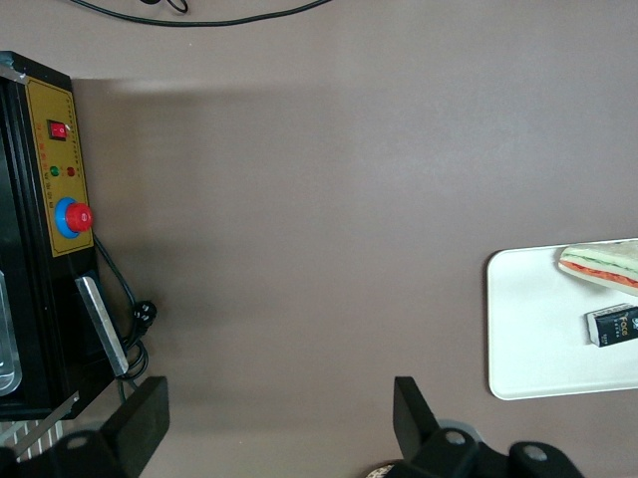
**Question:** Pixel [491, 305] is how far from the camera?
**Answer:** approximately 61.9 cm

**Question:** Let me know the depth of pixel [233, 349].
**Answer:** approximately 61.6 cm

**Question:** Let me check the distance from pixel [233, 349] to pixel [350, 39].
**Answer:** approximately 50.0 cm

